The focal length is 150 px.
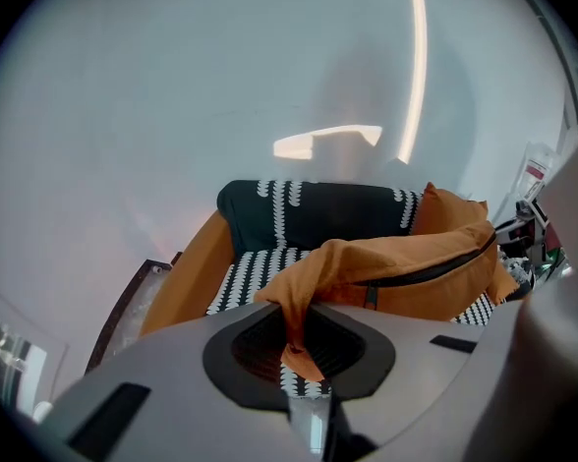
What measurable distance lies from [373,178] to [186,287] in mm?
810

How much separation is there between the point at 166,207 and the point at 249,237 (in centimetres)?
57.8

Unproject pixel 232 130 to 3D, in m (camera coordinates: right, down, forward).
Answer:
(-0.224, -0.395, 0.496)

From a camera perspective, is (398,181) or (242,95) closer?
(242,95)

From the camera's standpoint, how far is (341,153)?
0.535 metres

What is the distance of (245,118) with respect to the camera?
0.469m

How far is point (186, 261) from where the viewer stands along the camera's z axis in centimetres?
43.0

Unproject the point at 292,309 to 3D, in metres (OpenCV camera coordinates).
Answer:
(0.002, 0.050, 0.090)

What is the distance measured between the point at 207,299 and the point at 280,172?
1.850 ft

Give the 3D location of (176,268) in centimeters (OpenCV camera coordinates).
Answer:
(-35.6, 12.2, 40.2)

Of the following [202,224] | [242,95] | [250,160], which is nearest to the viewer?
[242,95]

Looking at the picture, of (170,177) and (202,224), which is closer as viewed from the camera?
(170,177)

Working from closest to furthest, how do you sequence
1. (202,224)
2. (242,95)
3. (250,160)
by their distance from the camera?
(242,95) < (250,160) < (202,224)

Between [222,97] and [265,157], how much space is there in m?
0.293

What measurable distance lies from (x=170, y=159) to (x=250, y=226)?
518 millimetres

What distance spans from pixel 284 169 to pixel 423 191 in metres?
0.701

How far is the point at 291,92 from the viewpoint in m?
0.407

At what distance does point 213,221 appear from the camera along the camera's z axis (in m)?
0.592

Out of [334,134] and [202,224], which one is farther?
[202,224]

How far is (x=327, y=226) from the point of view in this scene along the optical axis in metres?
0.633

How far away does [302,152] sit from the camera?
1.790ft

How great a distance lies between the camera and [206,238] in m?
0.523

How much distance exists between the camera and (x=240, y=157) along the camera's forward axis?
567 mm
